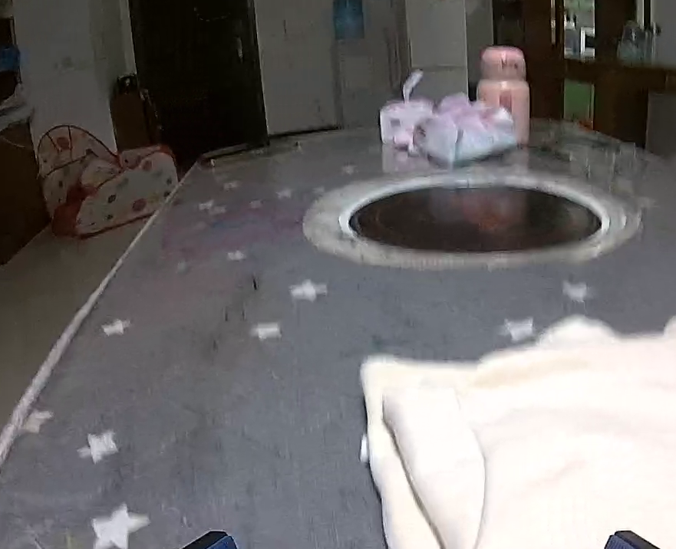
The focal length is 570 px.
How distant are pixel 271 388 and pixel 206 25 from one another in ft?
15.874

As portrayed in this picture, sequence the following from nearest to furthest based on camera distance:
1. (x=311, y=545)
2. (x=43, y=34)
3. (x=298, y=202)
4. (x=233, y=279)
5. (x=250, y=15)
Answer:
(x=311, y=545) → (x=233, y=279) → (x=298, y=202) → (x=43, y=34) → (x=250, y=15)

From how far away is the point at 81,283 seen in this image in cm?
255.4

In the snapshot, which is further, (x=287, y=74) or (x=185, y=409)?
(x=287, y=74)

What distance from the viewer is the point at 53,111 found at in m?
3.709

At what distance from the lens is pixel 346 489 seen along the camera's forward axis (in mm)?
212

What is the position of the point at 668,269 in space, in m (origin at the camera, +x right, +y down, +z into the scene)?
(0.244, -0.013, 0.376)

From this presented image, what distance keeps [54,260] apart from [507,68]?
2924mm

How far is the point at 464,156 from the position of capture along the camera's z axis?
28.00 inches

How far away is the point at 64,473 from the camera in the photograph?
9.61 inches

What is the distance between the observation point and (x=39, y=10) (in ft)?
11.298

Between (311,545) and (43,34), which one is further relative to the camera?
(43,34)

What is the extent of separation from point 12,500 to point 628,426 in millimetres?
279

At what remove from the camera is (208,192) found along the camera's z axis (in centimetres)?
74.5

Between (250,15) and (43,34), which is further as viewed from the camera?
(250,15)

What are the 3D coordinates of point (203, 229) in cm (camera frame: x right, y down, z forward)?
(-13.9, -5.0, 58.4)

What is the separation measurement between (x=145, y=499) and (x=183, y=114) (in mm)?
4794

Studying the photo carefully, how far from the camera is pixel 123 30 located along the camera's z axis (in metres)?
4.301

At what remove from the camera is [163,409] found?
0.929ft

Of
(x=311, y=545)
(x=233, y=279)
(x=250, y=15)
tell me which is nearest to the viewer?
(x=311, y=545)

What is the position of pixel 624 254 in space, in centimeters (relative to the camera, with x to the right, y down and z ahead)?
(22.2, -2.4, 41.0)

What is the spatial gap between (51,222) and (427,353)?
13.521ft

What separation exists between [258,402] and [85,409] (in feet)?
0.351
